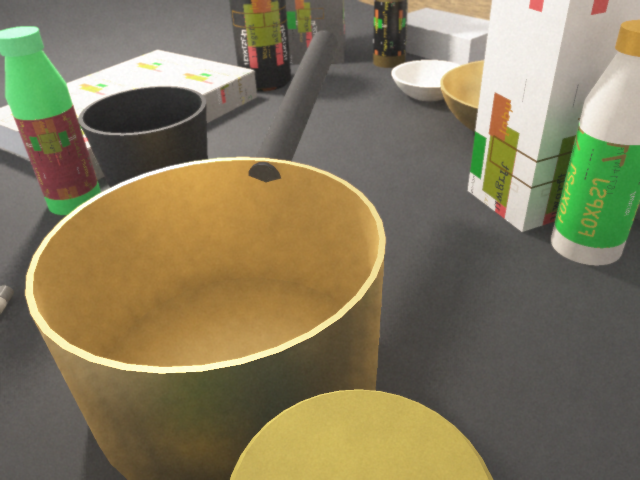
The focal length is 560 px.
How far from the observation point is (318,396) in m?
0.19

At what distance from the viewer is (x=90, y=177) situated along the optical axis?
0.48 metres

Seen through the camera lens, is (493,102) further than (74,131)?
No

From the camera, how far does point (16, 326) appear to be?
0.37m

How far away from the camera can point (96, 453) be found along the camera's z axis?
0.944 feet

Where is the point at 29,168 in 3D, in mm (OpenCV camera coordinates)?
(-286, -70, 550)

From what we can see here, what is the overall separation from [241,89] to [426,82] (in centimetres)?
22.3

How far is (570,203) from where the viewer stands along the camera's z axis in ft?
1.25

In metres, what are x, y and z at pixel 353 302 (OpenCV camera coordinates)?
(0.014, 0.026, 0.232)

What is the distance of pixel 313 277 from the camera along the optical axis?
373 mm

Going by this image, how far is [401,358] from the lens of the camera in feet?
1.09

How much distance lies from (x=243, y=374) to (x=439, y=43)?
25.14 inches

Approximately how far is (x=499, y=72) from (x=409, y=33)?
1.314 ft

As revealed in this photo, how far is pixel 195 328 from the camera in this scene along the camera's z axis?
1.159 ft

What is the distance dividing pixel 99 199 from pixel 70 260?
38mm

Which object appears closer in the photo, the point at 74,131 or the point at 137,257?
the point at 137,257

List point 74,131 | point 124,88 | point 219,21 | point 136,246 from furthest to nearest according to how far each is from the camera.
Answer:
point 219,21
point 124,88
point 74,131
point 136,246
